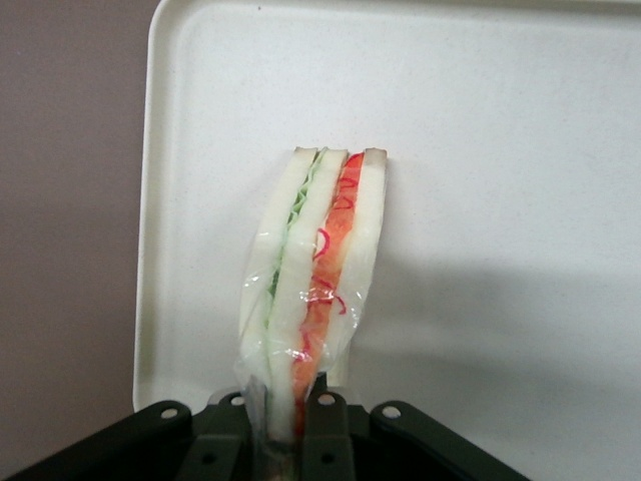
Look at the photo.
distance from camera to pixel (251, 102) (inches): 8.1
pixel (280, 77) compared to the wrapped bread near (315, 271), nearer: wrapped bread near (315, 271)
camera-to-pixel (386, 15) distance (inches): 7.6
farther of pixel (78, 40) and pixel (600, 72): pixel (78, 40)
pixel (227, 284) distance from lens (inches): 8.7
